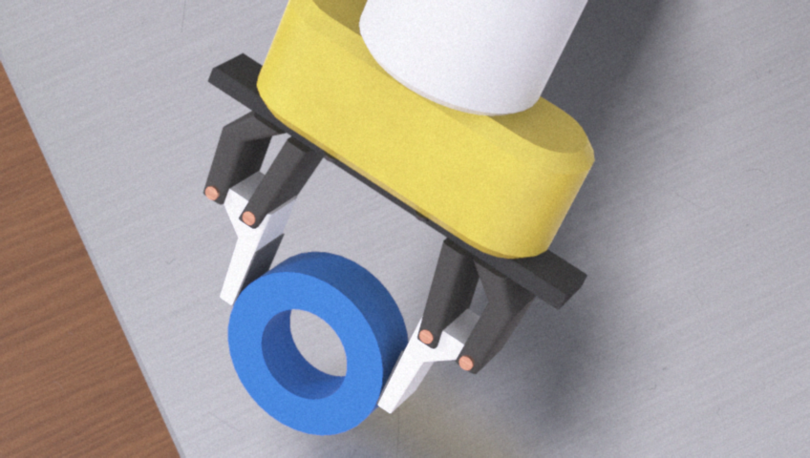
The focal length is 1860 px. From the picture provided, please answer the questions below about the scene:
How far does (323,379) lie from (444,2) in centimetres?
16.2

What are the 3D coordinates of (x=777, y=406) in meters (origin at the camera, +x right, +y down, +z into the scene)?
(0.151, 0.072, 0.755)

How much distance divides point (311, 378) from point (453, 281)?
8.1 cm

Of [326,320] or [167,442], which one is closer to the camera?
[326,320]

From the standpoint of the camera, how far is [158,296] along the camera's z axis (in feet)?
2.543

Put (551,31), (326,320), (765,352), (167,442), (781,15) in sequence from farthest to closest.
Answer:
(167,442)
(781,15)
(765,352)
(326,320)
(551,31)

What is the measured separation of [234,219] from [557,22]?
0.136m

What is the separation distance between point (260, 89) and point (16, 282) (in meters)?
1.089

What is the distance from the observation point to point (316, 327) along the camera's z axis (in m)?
0.769

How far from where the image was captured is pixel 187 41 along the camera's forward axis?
0.816 metres

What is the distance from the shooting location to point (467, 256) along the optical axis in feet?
1.854

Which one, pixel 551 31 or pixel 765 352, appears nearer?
pixel 551 31

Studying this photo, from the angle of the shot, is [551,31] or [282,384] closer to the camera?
[551,31]

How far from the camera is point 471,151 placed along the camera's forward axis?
53.9 cm

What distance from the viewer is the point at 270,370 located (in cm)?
61.5

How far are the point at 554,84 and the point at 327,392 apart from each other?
0.798 ft

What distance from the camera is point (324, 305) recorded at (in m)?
0.594

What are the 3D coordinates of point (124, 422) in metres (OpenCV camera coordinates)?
(-0.237, 0.164, 1.572)

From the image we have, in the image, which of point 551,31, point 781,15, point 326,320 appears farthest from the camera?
point 781,15

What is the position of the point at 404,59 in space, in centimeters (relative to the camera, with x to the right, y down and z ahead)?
(0.0, -4.8, 52.7)

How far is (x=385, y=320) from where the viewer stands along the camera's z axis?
59.7cm

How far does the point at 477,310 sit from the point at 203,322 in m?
0.113

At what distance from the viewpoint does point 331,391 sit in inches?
24.07
